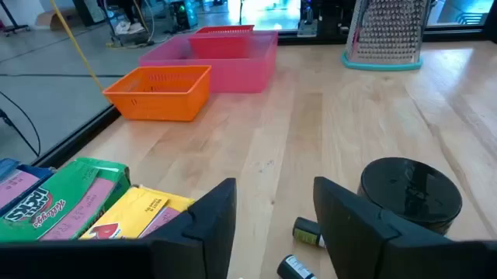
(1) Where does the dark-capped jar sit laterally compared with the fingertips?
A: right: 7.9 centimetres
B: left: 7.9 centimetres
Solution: A: right: 7.9 centimetres
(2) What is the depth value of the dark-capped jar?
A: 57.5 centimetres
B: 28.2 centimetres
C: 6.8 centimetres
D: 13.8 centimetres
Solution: D: 13.8 centimetres
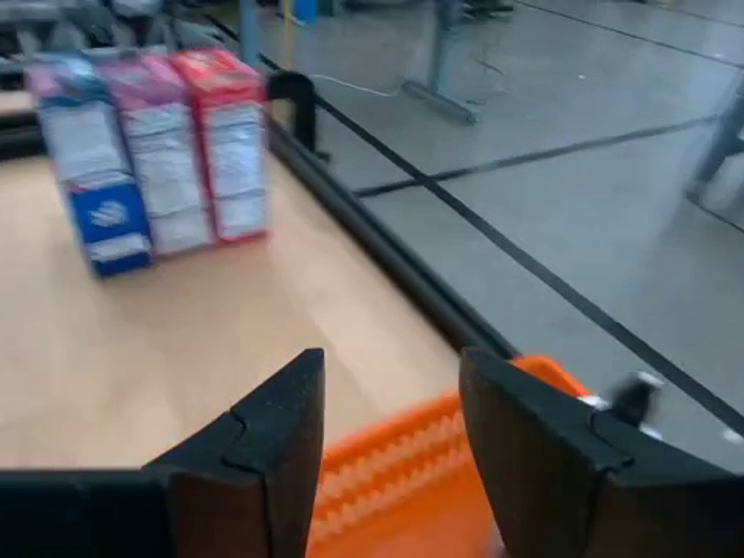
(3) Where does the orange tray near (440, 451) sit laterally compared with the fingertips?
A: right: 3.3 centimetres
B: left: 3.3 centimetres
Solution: A: right: 3.3 centimetres
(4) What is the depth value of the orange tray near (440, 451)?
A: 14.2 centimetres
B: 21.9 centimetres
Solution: B: 21.9 centimetres
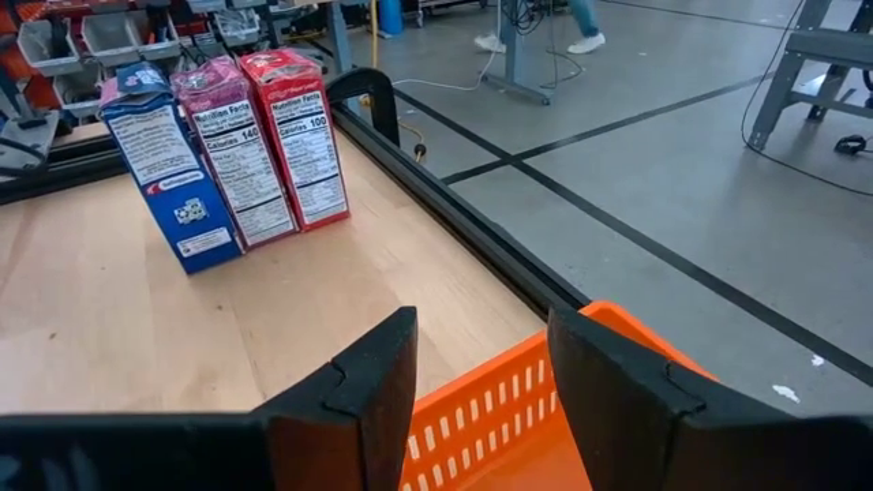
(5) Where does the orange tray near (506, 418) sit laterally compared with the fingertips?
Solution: Right: 1.9 centimetres
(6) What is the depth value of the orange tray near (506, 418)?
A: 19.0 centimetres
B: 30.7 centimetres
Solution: A: 19.0 centimetres
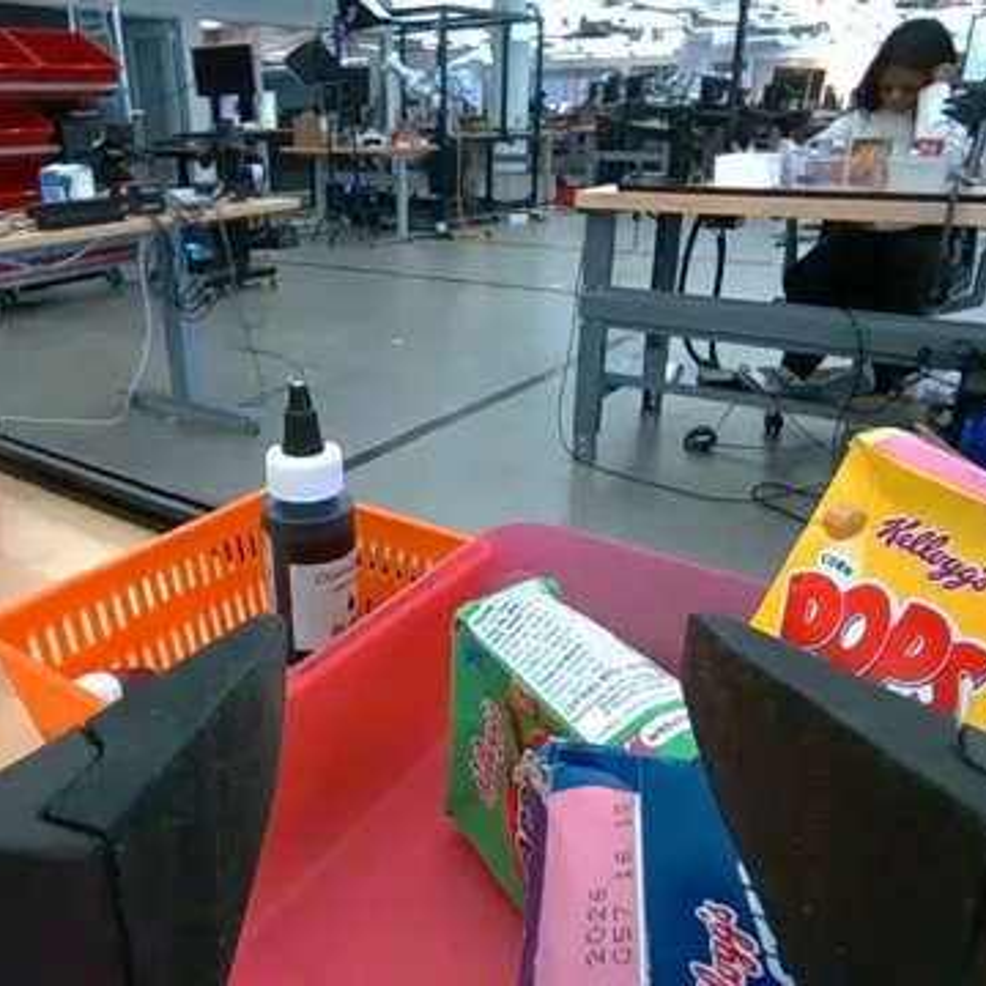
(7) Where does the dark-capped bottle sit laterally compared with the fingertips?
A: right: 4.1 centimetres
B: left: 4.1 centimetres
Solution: B: left: 4.1 centimetres
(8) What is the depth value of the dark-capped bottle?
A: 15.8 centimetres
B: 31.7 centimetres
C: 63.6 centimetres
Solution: B: 31.7 centimetres
